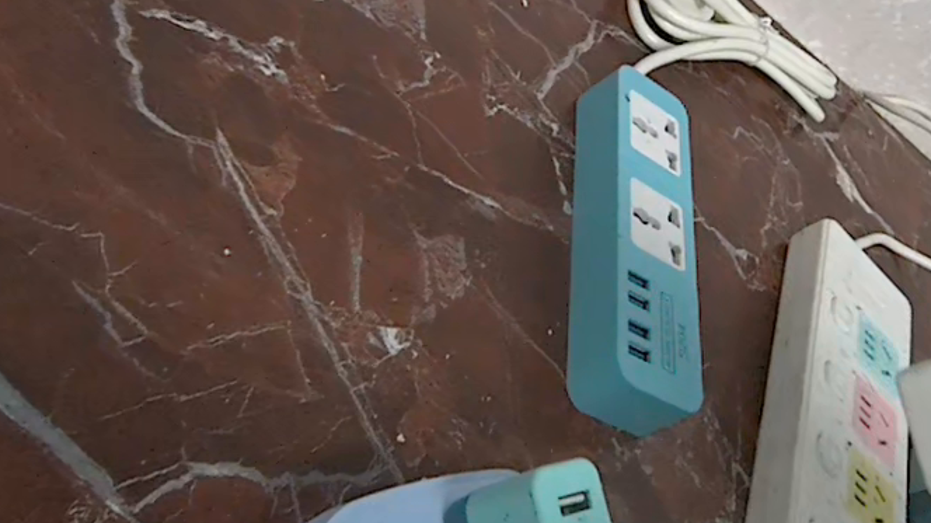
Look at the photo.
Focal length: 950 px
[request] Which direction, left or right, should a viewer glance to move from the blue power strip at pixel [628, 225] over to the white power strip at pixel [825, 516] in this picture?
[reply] right
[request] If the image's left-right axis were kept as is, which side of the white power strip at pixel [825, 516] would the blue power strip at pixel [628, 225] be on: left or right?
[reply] left
